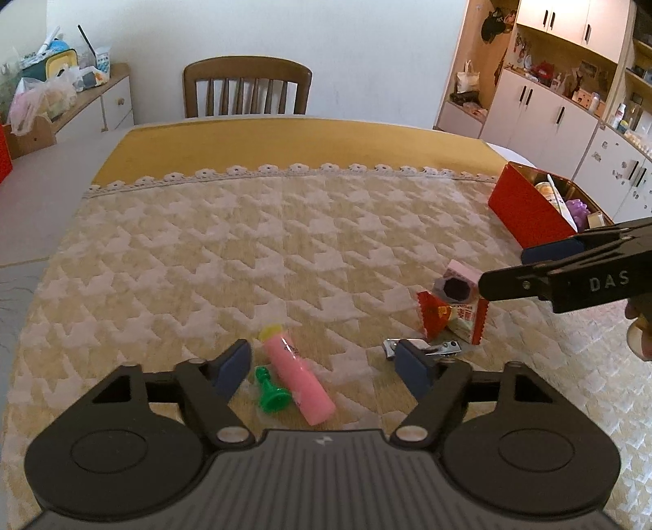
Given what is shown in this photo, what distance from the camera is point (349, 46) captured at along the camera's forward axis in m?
0.914

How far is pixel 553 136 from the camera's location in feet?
5.134

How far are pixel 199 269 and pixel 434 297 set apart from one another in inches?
6.60

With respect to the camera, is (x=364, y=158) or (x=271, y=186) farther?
(x=364, y=158)

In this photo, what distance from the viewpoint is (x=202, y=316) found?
18.4 cm

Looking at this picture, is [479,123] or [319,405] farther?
[479,123]

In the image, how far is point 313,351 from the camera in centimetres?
18.0

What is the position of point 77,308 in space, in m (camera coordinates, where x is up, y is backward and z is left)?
(-0.026, -0.167, 0.179)

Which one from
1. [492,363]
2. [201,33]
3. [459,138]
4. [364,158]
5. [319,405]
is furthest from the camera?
[201,33]

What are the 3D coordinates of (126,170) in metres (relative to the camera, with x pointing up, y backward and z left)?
(0.121, -0.294, 0.234)

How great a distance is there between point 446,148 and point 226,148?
14.00 inches

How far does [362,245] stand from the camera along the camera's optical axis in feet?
0.831

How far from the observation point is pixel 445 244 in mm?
273

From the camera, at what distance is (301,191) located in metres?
0.297

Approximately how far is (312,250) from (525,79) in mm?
2576

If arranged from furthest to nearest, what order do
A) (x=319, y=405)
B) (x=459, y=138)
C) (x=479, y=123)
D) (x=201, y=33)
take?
(x=479, y=123) → (x=201, y=33) → (x=459, y=138) → (x=319, y=405)

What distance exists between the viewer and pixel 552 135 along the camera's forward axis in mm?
1573

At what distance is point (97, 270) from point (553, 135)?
2483mm

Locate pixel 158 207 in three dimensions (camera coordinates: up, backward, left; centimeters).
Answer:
(6.1, -25.3, 15.5)

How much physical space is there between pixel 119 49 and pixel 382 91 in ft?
3.409

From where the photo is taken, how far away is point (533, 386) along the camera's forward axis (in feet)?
0.238

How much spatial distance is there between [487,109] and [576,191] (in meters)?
2.668

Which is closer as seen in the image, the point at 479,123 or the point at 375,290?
the point at 375,290
